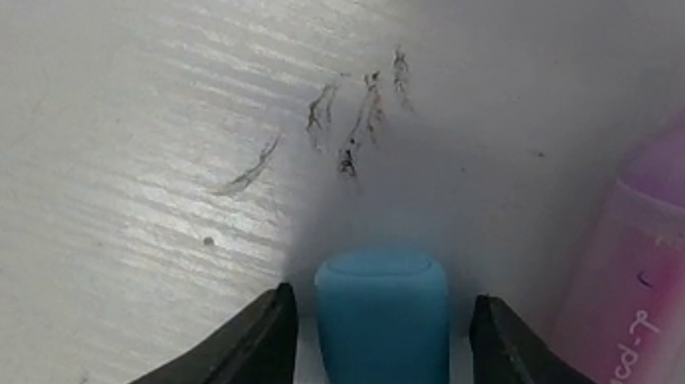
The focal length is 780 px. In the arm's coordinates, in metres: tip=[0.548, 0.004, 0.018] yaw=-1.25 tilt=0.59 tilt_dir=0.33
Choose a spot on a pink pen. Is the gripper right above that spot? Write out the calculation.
Pink pen: pixel (666, 232)
Where the gripper would land: (384, 310)
Error right in the image ≈ 0.049 m
Error up in the image ≈ 0.020 m
Image right, in the arm's axes = (cos(yaw), sin(yaw)) = (cos(-1.25), sin(-1.25)) = (0.315, -0.949)
Image up, in the arm's axes = (-sin(yaw), cos(yaw)) = (0.949, 0.315)
Move = error right × image right + error up × image up = 0.049 × (0.315, -0.949) + 0.020 × (0.949, 0.315) = (0.034, -0.040) m
Goal = tip + move = (0.548, 0.004) + (0.034, -0.040) = (0.582, -0.036) m
Distance to move = √(0.034² + (-0.040)²) = 0.052 m
Lined up (within 0.02 m)? 0.052 ≥ 0.02, so no
